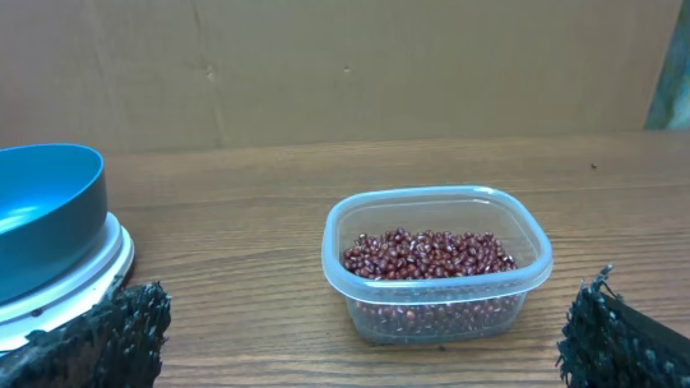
<question>Distance between end-effector fingertips and the blue bowl at (36, 184)?</question>
<answer>42.7 cm</answer>
<question>Wrist camera view: which way, up or down, to aim the gripper at the scale at (45, 309)?</question>
<answer>down</answer>
<question>Find the distance between the scale at (45, 309) and the camera.</question>
<answer>30.5 cm</answer>
<question>how much do we shift the wrist sideways to center the fingers on the scale at (45, 309)</question>
<answer>24.4 cm to the left</answer>
